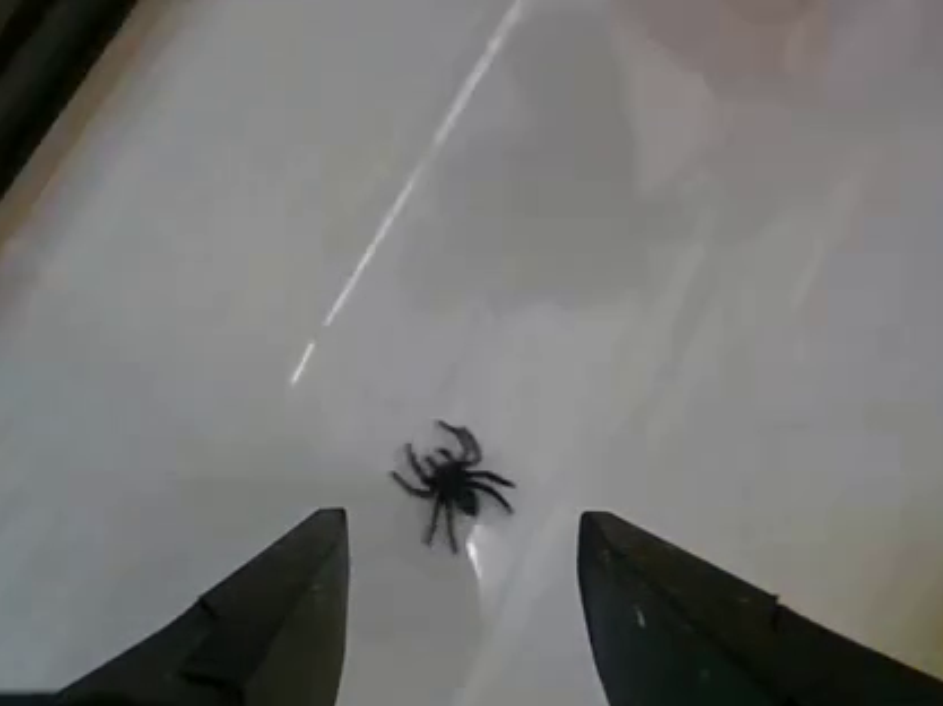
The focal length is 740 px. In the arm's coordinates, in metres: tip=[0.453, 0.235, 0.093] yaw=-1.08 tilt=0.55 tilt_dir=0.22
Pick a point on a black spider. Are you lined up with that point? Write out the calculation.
Black spider: at (451, 478)
Going straight down, the gripper lands at: (383, 546)
Offset right in the image ≈ 0.019 m
Offset up in the image ≈ 0.018 m
Image right, in the arm's axes = (cos(yaw), sin(yaw)) = (cos(-1.08), sin(-1.08)) = (0.471, -0.882)
Image up, in the arm's axes = (-sin(yaw), cos(yaw)) = (0.882, 0.471)
Move = offset right × image right + offset up × image up = 0.019 × (0.471, -0.882) + 0.018 × (0.882, 0.471) = (0.025, -0.008) m
New position = tip + move = (0.453, 0.235) + (0.025, -0.008) = (0.478, 0.227) m
Length of the move = √(0.025² + (-0.008)²) = 0.026 m
Lined up (within 0.02 m)? 0.026 ≥ 0.02, so no
